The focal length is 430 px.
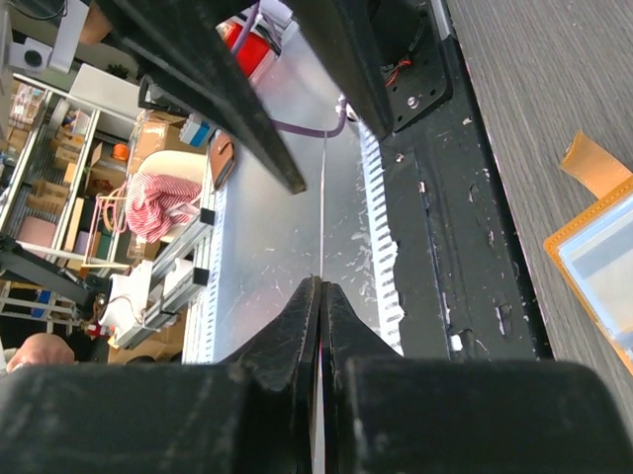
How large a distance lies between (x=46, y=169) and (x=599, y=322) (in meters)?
4.364

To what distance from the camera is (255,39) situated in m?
0.761

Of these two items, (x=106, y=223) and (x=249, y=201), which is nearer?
(x=249, y=201)

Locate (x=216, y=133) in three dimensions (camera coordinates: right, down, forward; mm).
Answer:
(-206, -212, 885)

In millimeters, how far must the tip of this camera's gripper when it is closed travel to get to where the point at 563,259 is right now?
173

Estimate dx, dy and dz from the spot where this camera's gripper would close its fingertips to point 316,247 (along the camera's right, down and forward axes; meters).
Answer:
(0.000, -0.006, 0.326)

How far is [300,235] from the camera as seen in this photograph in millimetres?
512

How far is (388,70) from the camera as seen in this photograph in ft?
1.419

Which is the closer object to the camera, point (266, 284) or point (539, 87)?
point (539, 87)

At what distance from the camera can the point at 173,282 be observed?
2.597 feet

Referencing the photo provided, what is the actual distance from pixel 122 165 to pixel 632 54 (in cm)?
418.2

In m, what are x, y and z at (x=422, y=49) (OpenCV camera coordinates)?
(0.102, -0.179, 0.405)

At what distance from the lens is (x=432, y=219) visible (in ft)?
1.140

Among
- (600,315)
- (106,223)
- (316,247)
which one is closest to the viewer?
(600,315)

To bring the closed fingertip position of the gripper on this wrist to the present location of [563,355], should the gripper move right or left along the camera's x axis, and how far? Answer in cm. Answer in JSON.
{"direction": "right", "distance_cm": 14.0}

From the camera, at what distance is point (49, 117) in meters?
3.751

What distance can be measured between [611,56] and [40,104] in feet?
14.219

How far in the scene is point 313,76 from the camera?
0.600 m

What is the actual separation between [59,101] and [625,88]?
173.43 inches

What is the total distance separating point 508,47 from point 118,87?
4162 mm

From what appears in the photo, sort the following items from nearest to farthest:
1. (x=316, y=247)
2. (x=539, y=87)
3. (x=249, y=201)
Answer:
(x=539, y=87), (x=316, y=247), (x=249, y=201)

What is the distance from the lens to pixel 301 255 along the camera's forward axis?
0.497 meters

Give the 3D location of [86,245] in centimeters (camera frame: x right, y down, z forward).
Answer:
(-193.0, 7.1, 362.4)

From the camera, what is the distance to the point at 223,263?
2.245ft

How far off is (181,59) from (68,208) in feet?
13.208

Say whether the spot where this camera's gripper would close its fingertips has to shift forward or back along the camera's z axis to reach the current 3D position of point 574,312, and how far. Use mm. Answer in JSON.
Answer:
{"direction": "forward", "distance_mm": 91}

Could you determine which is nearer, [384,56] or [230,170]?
[384,56]
